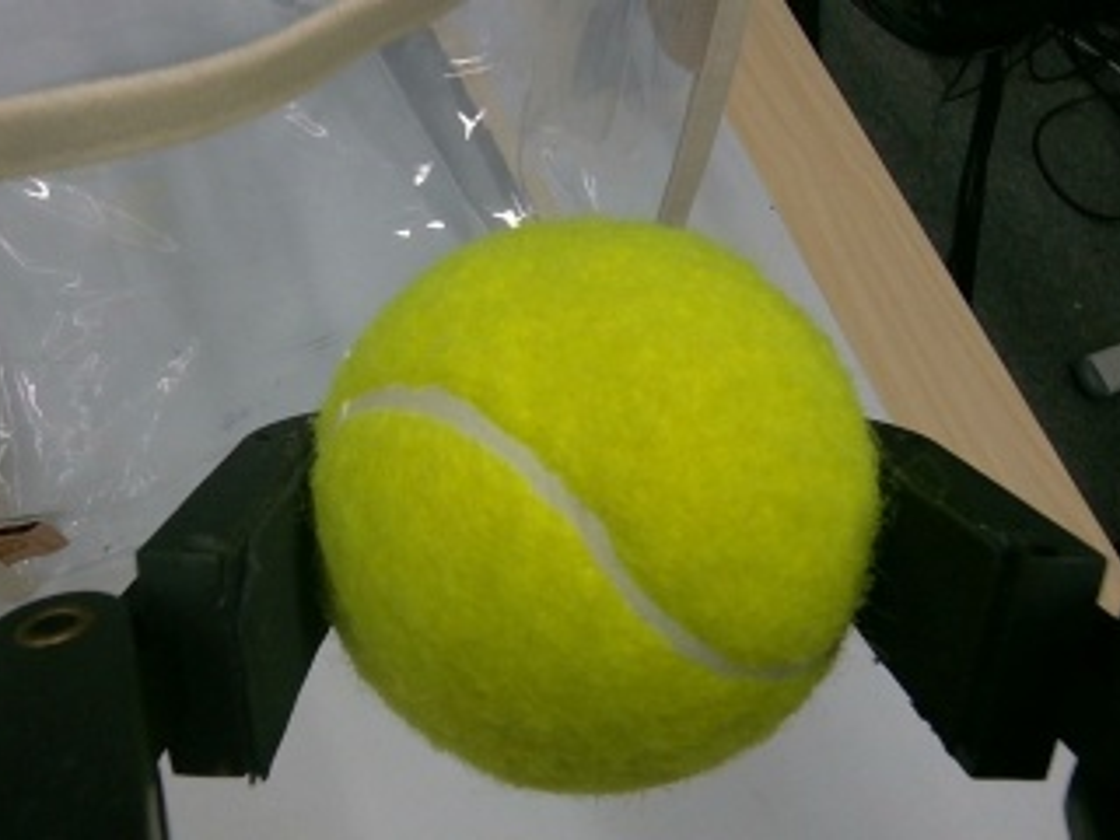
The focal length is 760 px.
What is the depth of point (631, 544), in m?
0.064
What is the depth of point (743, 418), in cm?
6.7
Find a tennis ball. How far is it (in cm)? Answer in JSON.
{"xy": [596, 470], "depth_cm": 6.4}
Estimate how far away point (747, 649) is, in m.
0.067
